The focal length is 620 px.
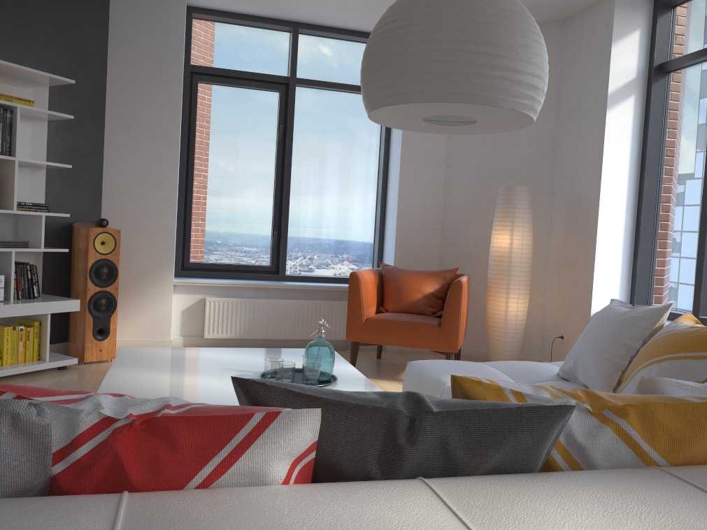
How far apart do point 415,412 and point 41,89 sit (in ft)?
14.7

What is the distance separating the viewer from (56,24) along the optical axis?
459cm

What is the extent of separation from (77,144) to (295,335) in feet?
7.83

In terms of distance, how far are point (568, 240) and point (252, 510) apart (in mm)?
4737

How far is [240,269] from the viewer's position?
19.0ft

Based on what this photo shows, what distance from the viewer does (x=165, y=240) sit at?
5200 mm

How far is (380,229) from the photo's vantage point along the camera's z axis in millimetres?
6036

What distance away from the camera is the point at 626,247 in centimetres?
480

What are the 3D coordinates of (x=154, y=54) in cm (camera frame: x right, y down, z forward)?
(-163, -173, 508)

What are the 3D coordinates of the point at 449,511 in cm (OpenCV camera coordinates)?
(12, 32, 80)

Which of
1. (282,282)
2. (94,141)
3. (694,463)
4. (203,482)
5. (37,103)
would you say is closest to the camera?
(203,482)

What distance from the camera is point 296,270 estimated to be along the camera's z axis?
597 cm

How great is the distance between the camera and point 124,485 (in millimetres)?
863

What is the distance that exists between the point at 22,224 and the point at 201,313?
163cm

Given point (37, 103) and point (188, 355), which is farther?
point (37, 103)

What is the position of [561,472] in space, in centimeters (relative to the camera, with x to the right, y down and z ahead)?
(32, 32, 97)

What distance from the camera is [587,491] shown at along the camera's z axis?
88 centimetres

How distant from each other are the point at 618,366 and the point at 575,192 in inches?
102

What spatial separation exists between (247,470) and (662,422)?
71cm

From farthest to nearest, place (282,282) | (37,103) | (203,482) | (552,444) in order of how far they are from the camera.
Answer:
1. (282,282)
2. (37,103)
3. (552,444)
4. (203,482)

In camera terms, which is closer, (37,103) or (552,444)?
(552,444)

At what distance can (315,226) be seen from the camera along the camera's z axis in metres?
6.00

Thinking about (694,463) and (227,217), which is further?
(227,217)
